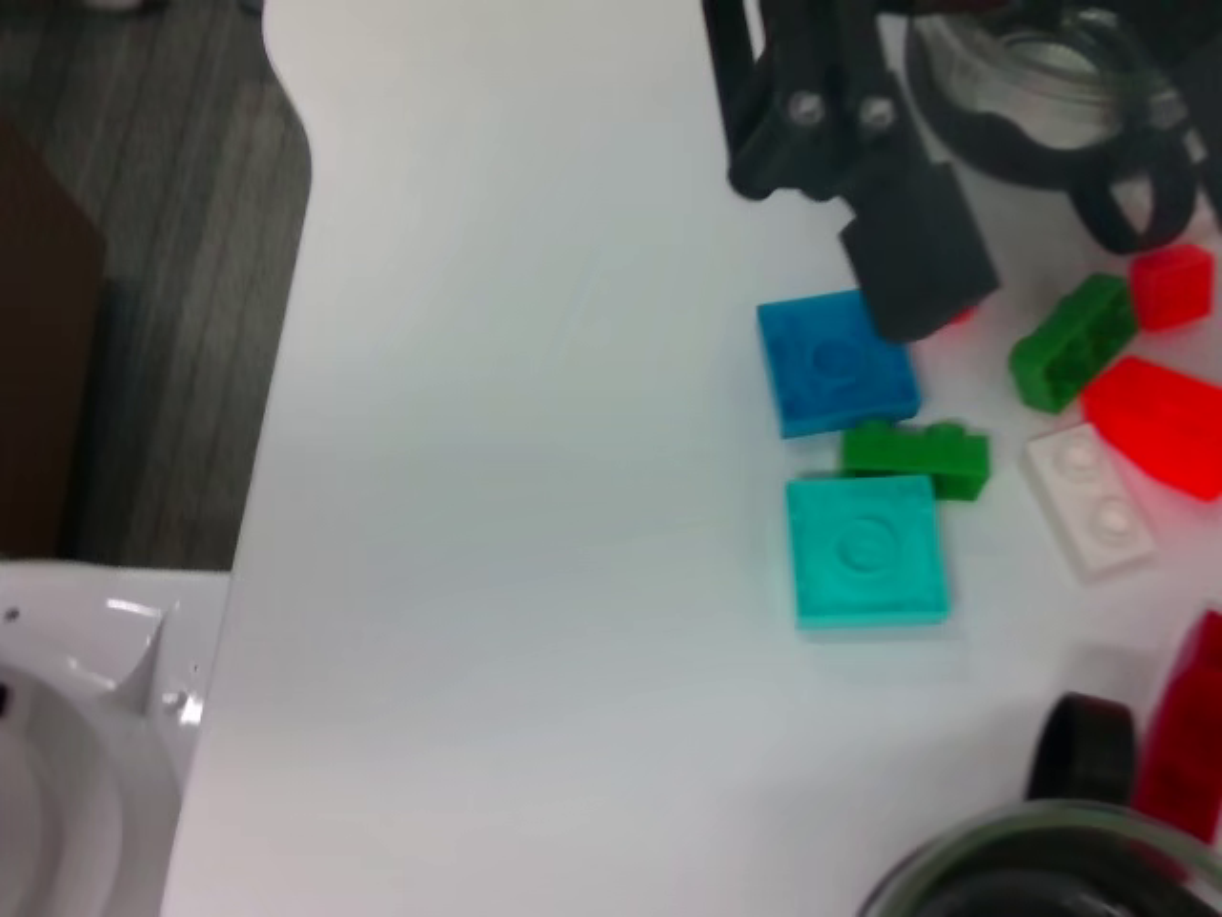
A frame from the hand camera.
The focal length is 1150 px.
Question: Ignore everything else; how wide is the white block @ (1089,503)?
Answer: About 17 mm across.

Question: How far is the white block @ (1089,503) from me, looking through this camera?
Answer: Its depth is about 255 mm.

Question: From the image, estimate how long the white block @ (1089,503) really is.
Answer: It's 33 mm long.

